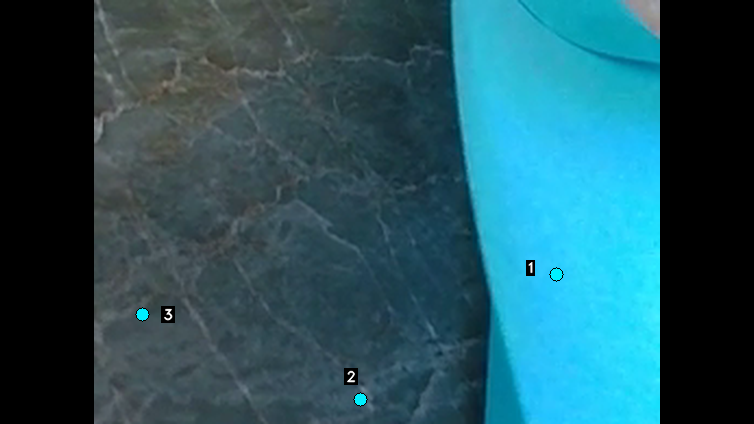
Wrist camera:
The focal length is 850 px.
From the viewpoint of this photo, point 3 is 104 mm away.
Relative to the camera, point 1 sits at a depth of 136 mm.
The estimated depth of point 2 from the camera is 118 mm.
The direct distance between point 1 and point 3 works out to 65 mm.
